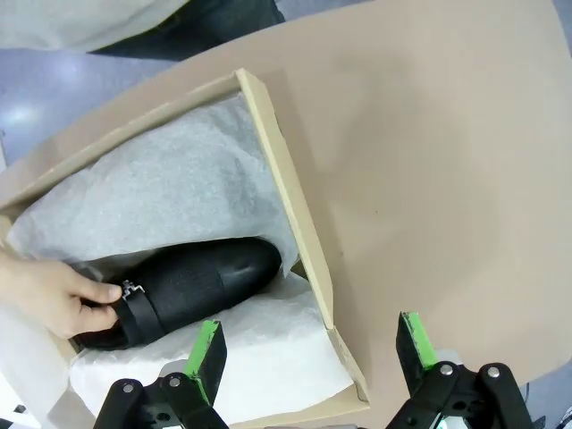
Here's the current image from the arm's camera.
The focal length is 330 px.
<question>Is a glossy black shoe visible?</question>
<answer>Yes.</answer>
